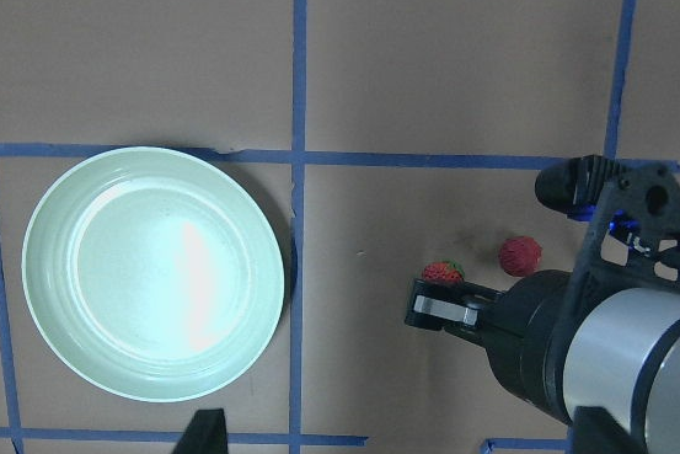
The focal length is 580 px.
distance, fingertips to the plate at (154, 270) (cm): 33.8
the strawberry at (446, 272) forward separation from the jaw tips along the gripper's axis (cm): 27.6
